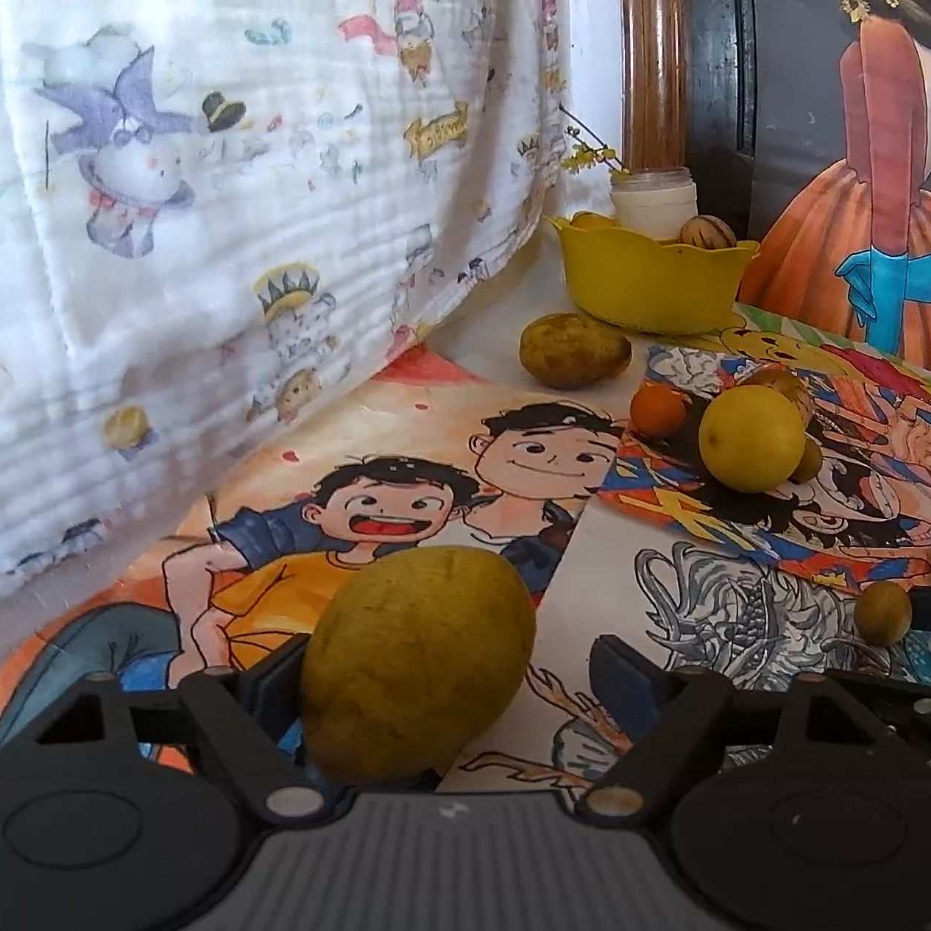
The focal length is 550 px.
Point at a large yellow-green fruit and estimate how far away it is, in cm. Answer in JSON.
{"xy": [418, 663], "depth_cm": 11.6}
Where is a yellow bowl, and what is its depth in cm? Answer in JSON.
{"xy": [653, 284], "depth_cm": 41.9}
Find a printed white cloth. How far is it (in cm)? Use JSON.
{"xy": [157, 295], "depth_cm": 13.5}
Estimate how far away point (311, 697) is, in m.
0.12
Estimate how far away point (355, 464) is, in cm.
27.3
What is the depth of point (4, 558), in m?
0.12
